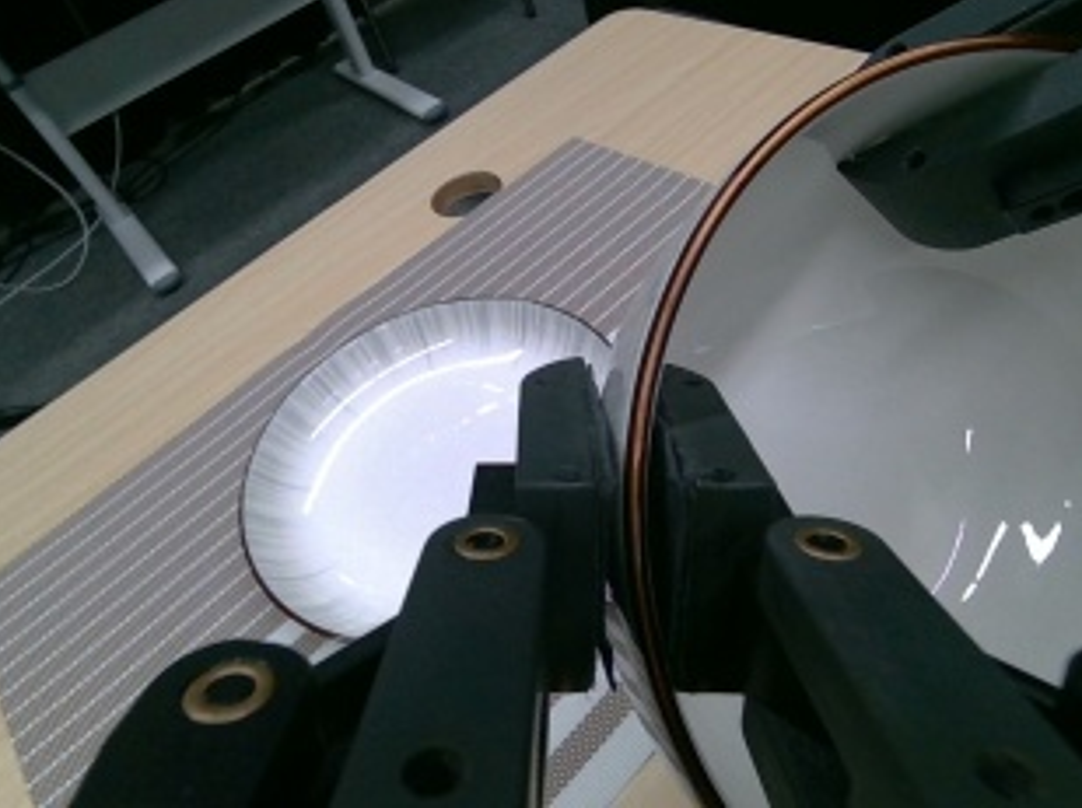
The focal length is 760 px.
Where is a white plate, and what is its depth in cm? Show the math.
Location: (390, 421)
Endpoints: (268, 589), (514, 302)
Size in the image = sqrt((514 - 268)**2 + (589 - 302)**2) = 378 px
Actual size ~ 17.5 cm
Depth = focal length * actual size / size in the image = 760 * 17.5 / 378 = 35.2 cm
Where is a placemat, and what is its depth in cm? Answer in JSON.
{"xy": [131, 589], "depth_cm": 36.1}
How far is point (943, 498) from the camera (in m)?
0.138
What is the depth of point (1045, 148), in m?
0.093
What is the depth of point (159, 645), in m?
0.337
